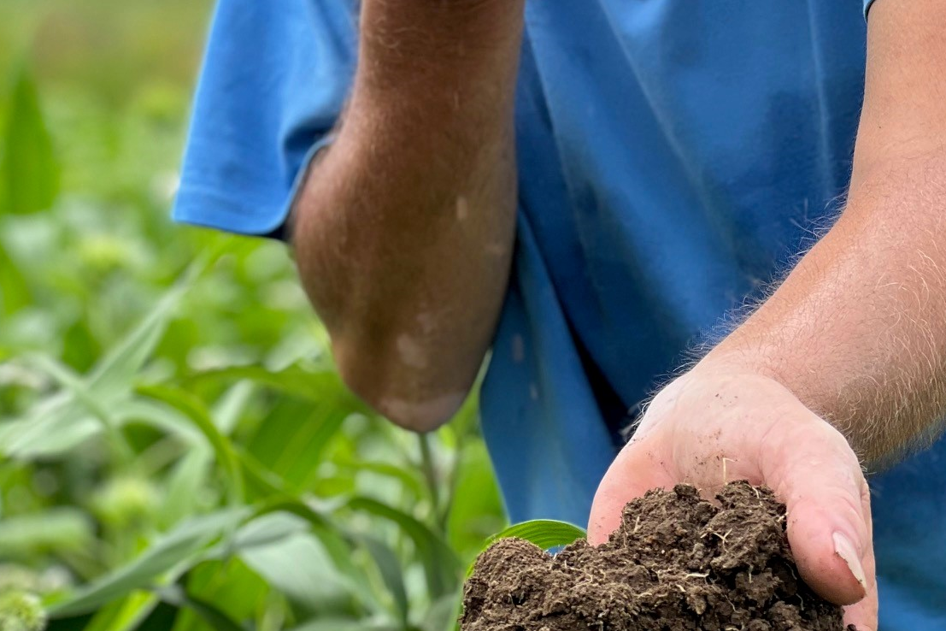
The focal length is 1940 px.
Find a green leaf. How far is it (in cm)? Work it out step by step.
Position in the image: (151, 562)
Edge pixels: (54, 617), (244, 511)
Size in the image = √((244 − 54)² + (617 − 511)²) = 218 px
Physical size ≈ 15.0 cm
Depth = focal length × physical size ÷ size in the image = 1940 × 15.0 ÷ 218 = 133.5 cm
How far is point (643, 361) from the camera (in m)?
1.200
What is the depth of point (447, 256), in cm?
117.1
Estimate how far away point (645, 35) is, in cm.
111.3
